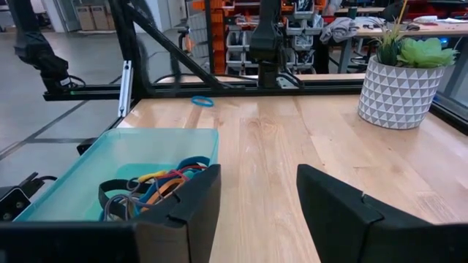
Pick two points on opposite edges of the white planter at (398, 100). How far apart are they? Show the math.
Real size ≈ 12.0 cm
Edges: (394, 128), (404, 68)
Apparent size = sqrt((404 - 394)^2 + (128 - 68)^2) = 61 px
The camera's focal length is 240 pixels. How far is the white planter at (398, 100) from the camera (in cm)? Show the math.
Distance from the camera = focal length * real size / apparent size = 240 * 12.0 / 61 = 47.2 cm
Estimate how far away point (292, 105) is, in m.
0.598
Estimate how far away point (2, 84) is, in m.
3.316
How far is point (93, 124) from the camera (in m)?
2.244
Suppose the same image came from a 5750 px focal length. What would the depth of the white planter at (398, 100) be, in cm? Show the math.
Distance from the camera = focal length * real size / apparent size = 5750 * 12.0 / 61 = 1131.1 cm
